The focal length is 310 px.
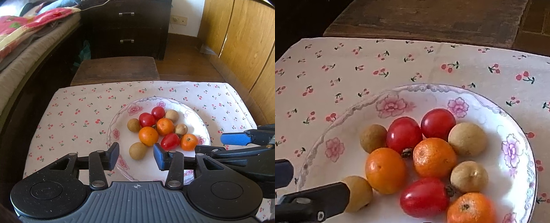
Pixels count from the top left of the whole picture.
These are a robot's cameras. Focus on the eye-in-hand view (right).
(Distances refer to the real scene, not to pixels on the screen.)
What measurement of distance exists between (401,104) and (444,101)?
0.129 feet

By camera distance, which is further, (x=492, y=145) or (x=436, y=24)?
(x=436, y=24)

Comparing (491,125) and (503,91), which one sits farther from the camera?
(503,91)

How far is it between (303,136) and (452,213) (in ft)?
0.63

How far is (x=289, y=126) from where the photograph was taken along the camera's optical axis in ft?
1.11

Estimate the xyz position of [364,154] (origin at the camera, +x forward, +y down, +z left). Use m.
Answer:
(0.277, 0.037, 0.043)

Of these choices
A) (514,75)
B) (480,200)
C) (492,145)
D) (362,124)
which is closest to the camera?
(480,200)

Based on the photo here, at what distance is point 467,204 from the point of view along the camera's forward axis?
0.20 meters

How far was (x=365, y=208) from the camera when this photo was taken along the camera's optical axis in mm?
245

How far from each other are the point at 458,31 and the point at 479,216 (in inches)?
10.04

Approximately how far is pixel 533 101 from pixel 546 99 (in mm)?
13

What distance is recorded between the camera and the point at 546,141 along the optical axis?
255 mm

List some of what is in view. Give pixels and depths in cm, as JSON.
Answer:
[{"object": "plate", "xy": [517, 156], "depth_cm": 22.4}]

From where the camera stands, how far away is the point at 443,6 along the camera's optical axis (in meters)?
0.43

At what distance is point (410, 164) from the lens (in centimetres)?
25.7

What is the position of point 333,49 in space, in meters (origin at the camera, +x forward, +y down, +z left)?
(0.418, -0.087, 0.110)

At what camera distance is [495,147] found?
245 mm

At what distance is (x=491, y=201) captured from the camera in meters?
0.20
